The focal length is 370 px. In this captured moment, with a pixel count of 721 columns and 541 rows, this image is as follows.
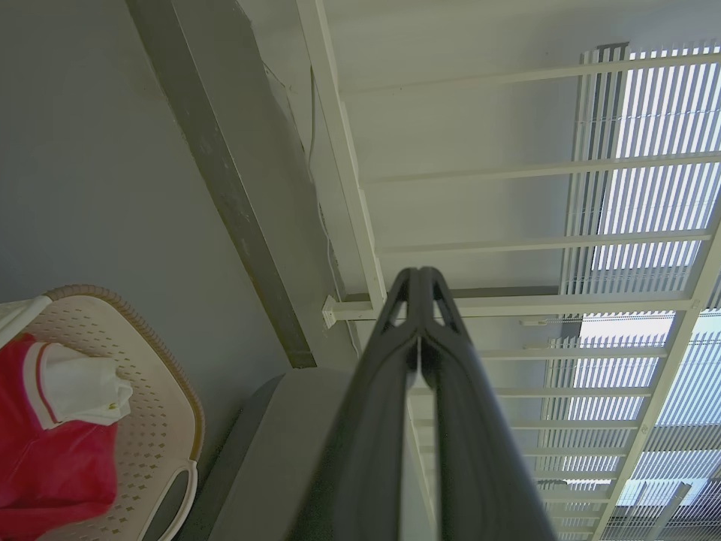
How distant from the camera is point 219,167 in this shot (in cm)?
70.9

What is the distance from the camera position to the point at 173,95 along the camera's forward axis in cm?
64.1

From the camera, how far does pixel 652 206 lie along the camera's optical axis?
786 millimetres

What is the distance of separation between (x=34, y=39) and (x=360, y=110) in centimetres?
65.8

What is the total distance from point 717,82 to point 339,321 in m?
1.149

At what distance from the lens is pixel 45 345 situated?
1.262 ft

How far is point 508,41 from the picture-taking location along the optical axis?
76.8cm

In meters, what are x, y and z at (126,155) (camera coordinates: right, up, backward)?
(-0.347, 0.172, -0.573)

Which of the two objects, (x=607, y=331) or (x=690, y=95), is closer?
(x=690, y=95)

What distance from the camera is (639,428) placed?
1090 mm

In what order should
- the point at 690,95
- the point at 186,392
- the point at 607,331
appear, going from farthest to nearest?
the point at 607,331 → the point at 690,95 → the point at 186,392

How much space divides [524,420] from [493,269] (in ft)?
1.914

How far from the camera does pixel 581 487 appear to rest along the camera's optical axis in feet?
4.498

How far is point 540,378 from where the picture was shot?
3.827 ft

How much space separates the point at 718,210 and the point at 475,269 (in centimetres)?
62.2

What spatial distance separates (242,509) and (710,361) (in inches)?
58.51

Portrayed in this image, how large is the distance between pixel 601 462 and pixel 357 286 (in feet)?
3.710

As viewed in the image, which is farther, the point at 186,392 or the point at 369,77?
the point at 369,77

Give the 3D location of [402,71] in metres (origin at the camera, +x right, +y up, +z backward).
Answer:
(0.099, 0.475, -0.845)

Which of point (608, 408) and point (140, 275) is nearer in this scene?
point (140, 275)

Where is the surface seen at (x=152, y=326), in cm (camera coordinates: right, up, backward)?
(-32.2, -8.7, -60.7)

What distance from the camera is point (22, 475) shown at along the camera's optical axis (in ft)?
1.141

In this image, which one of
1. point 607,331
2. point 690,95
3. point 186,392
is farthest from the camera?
point 607,331
